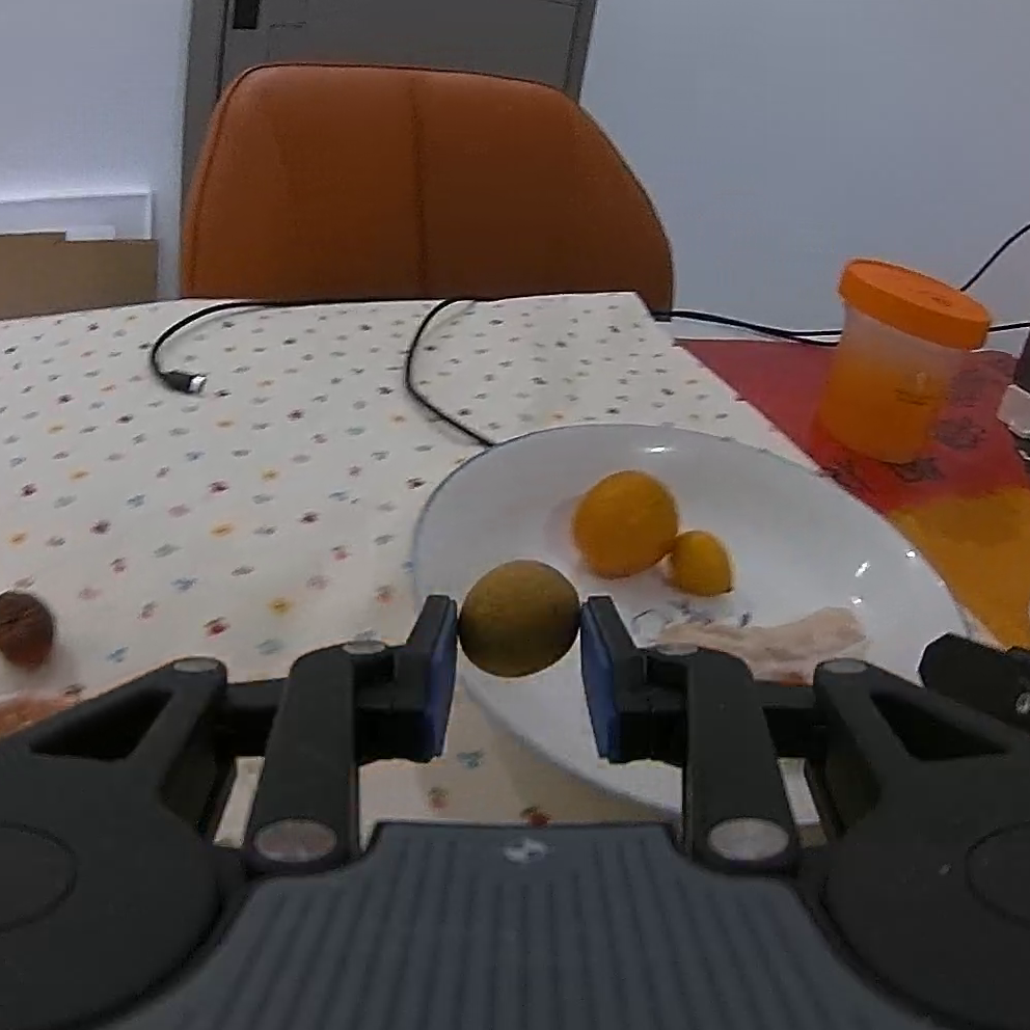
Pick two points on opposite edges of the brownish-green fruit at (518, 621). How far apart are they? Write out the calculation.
Physical size ≈ 2.2 cm
Edge pixels: (512, 676), (525, 560)
Apparent size = √((525 − 512)² + (676 − 560)²) = 117 px
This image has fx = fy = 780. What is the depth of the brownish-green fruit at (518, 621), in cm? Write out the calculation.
Distance = focal length × physical size ÷ apparent size = 780 × 2.2 ÷ 117 = 14.7 cm
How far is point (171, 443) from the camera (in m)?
0.340
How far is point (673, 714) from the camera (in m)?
0.100
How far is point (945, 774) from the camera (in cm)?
6.4
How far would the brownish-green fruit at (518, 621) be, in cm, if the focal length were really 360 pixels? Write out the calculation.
Distance = focal length × physical size ÷ apparent size = 360 × 2.2 ÷ 117 = 6.8 cm
